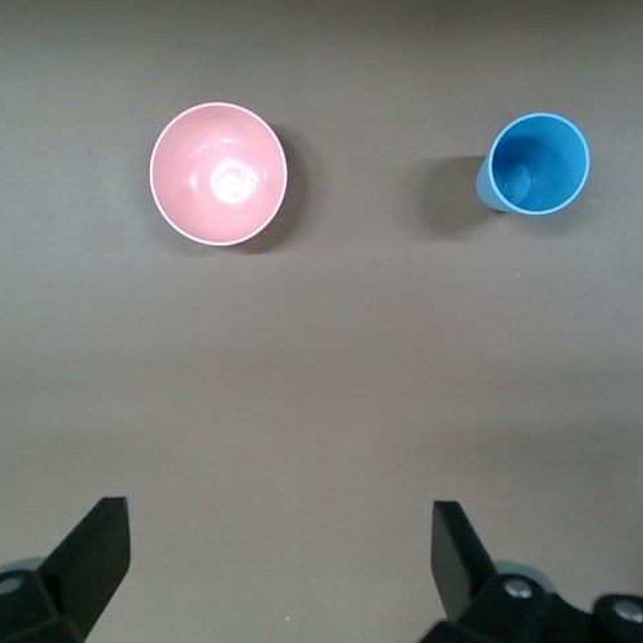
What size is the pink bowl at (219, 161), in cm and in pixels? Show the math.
True span ≈ 13.5 cm
Opposite edges: (219, 103), (219, 244)
Apparent span = 244 - 103 = 141 px
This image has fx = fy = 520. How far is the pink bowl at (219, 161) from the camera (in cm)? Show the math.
Depth = focal length · true span / apparent span = 520 · 13.5 / 141 = 49.8 cm
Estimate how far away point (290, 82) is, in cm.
53.3
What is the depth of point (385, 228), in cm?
54.5
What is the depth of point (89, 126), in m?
0.553
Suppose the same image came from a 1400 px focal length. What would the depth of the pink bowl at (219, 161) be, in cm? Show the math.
Depth = focal length · true span / apparent span = 1400 · 13.5 / 141 = 134.0 cm
